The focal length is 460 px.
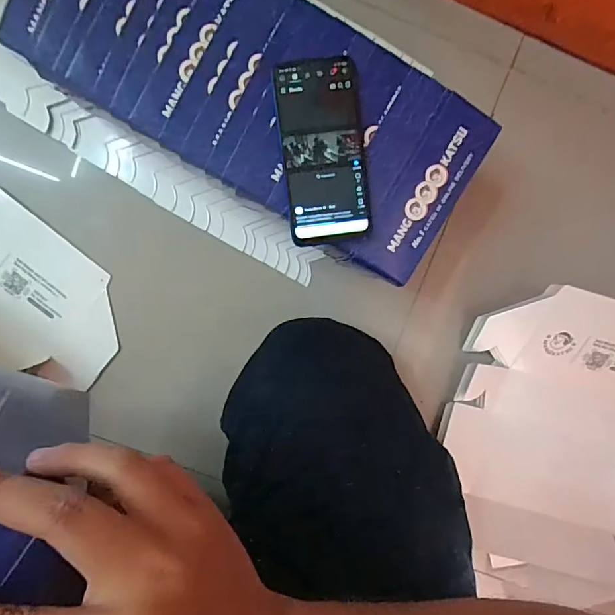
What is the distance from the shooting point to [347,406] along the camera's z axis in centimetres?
41.8

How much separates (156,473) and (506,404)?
1.631 feet

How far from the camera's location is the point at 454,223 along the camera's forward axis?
56.2 centimetres

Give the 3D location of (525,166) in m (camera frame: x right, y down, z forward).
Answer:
(0.285, -0.184, 0.595)

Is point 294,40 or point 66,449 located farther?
point 294,40

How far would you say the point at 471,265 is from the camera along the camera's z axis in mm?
583

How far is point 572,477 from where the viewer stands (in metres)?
0.593

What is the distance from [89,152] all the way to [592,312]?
0.615 m

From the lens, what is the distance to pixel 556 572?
566mm

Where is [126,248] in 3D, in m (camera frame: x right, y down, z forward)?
(-0.218, -0.071, 0.551)

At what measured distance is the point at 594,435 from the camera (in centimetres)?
58.9

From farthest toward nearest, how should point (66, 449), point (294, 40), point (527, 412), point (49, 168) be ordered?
point (527, 412) > point (49, 168) > point (294, 40) > point (66, 449)

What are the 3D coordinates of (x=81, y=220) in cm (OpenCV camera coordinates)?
(-26.6, -10.3, 53.8)

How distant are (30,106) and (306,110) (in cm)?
33.8

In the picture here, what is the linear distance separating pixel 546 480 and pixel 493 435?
0.322 ft

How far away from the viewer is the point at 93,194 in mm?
537

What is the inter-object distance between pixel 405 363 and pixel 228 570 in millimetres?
416

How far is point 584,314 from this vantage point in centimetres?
52.8

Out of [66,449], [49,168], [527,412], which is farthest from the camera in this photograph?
[527,412]

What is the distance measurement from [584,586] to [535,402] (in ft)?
0.741

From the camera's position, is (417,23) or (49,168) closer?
(49,168)

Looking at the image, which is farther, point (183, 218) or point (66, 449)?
point (183, 218)

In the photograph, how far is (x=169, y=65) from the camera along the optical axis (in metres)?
0.419
